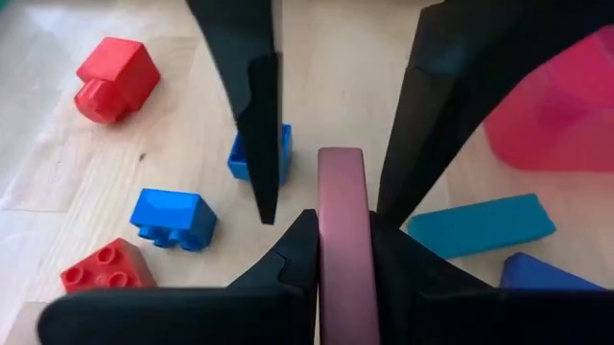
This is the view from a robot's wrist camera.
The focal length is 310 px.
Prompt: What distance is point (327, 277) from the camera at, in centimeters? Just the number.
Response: 7.7

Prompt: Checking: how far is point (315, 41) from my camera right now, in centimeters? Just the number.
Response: 25.9

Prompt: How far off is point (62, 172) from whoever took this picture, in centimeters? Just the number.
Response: 20.4

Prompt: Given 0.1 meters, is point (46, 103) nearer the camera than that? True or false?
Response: False.

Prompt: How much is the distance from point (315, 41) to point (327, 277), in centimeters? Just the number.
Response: 22.7

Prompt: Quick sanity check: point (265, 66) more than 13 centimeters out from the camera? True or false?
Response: False.

